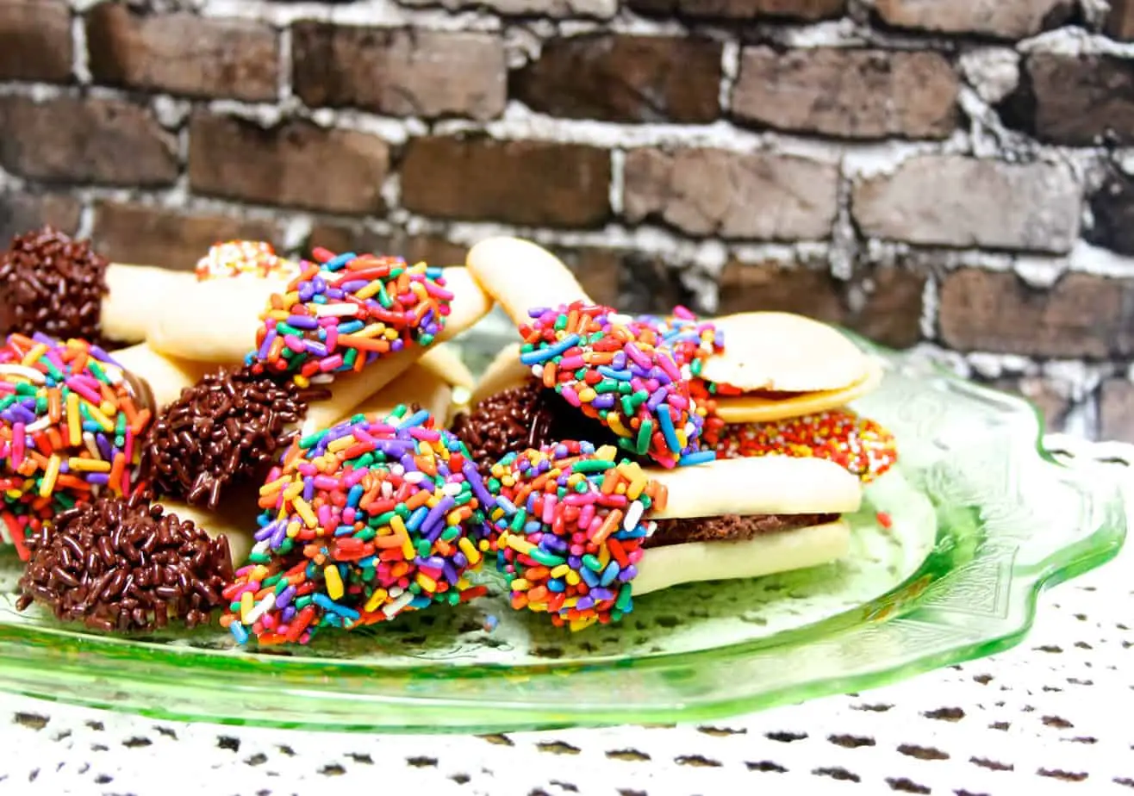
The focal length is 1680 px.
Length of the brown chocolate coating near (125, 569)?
That's around 3.4 centimetres.
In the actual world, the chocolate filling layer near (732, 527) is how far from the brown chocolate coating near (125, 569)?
It's about 10.5 centimetres.
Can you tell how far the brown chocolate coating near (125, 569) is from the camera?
28.3 centimetres.
